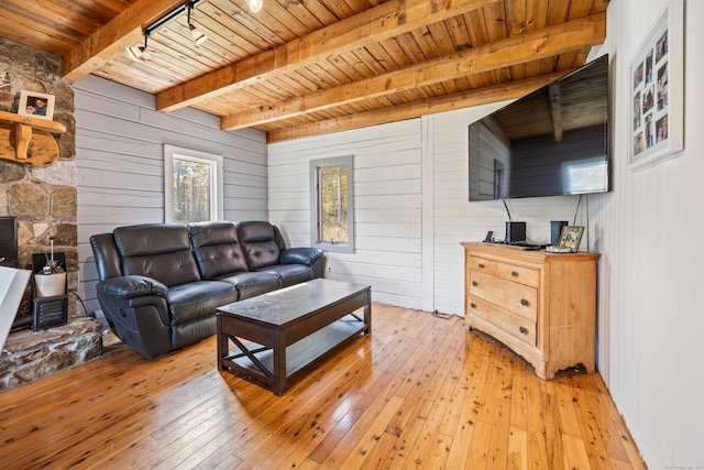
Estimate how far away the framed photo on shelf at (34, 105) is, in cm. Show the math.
Edge pixels: (18, 102), (54, 108)
Physical size ~ 30.9 cm
Size in the image = sqrt((54 - 18)**2 + (108 - 102)**2) = 36 px
Focal length ~ 310 px
Distance = focal length * physical size / size in the image = 310 * 30.9 / 36 = 266.1 cm
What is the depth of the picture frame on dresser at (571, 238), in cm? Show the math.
Edge pixels: (579, 226), (572, 252)
Physical size ~ 20.7 cm
Size in the image = sqrt((579 - 572)**2 + (252 - 226)**2) = 27 px
Distance = focal length * physical size / size in the image = 310 * 20.7 / 27 = 237.7 cm
